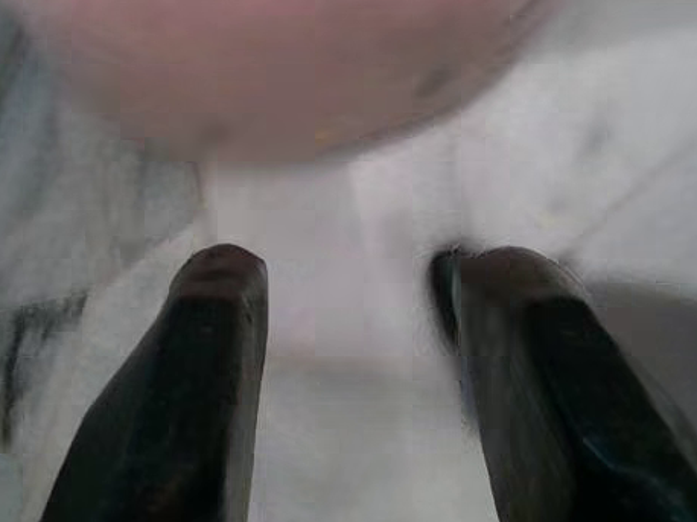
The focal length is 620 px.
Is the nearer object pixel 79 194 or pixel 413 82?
pixel 413 82

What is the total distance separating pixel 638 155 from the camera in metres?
0.621

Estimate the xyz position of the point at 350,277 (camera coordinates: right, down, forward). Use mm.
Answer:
(2, 17, 633)

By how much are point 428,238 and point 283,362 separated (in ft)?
0.644

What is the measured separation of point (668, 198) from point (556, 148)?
0.399 ft

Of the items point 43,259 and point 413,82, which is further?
point 43,259

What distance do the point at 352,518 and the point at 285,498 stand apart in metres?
0.071

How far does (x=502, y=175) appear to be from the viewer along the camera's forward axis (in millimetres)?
618

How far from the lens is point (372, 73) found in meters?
0.421

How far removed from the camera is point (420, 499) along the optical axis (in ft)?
2.066

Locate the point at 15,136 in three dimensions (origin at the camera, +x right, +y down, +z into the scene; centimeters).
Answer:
(-36.8, -13.8, 65.9)

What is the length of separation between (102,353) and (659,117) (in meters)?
0.625

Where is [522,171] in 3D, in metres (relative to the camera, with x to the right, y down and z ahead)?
(0.172, -0.090, 0.616)

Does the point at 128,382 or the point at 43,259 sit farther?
the point at 43,259

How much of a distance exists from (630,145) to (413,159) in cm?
21.6

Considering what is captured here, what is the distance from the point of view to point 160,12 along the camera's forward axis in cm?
35.3

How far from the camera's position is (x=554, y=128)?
0.614 meters

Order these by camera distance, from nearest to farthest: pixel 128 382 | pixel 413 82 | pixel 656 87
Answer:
pixel 128 382 → pixel 413 82 → pixel 656 87

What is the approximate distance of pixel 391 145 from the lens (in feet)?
2.045

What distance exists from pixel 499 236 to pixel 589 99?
16.1 cm

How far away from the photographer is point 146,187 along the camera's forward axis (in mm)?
646

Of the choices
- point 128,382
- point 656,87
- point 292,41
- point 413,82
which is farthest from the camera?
point 656,87

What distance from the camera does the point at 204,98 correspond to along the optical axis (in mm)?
421
